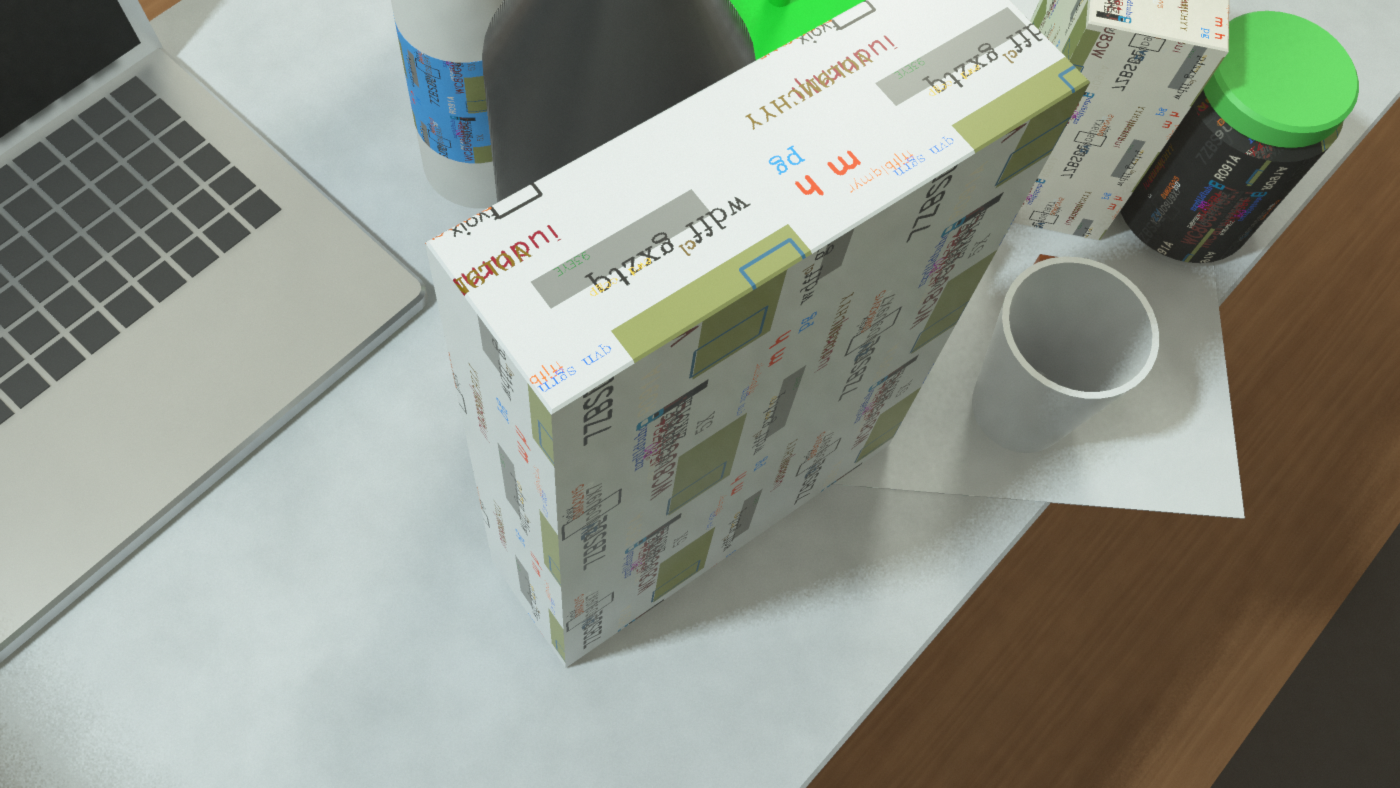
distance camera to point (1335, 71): 0.595 m
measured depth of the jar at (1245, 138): 0.595 m
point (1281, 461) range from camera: 1.444 m
